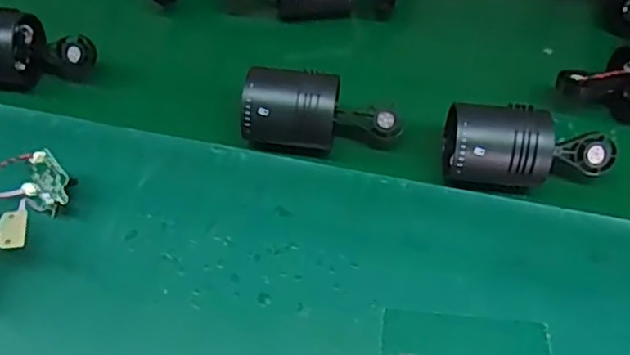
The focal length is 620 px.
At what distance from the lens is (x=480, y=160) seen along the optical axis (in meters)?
0.41

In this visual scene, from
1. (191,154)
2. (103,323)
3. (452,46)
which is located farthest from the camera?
(452,46)

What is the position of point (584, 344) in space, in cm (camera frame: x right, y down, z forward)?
(16.3, 10.1, 37.3)

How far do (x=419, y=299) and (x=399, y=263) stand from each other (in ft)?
0.09

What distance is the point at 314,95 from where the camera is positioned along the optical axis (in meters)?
0.43

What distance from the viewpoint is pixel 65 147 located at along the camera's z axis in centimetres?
45.4

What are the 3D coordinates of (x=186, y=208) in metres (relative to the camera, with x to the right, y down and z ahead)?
(-0.088, 0.022, 0.423)

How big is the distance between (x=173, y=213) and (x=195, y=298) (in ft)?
0.22

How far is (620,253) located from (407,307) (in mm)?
153

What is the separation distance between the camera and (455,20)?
0.62 m

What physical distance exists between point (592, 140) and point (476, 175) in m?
0.09

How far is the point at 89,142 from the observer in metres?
0.46

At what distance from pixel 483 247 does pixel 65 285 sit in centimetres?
27.1

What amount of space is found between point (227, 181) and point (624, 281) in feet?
0.90

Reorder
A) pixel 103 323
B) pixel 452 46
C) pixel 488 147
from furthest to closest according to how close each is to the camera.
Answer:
1. pixel 452 46
2. pixel 488 147
3. pixel 103 323

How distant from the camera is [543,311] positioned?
1.263ft

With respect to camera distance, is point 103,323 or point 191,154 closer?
point 103,323

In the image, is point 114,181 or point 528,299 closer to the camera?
point 528,299

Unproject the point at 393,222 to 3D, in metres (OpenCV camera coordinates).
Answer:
(0.053, 0.030, 0.420)

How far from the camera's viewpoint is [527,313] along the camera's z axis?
38.3cm

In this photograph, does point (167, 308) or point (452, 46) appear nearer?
point (167, 308)

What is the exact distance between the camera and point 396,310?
384 millimetres

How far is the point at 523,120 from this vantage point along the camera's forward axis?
1.373 ft
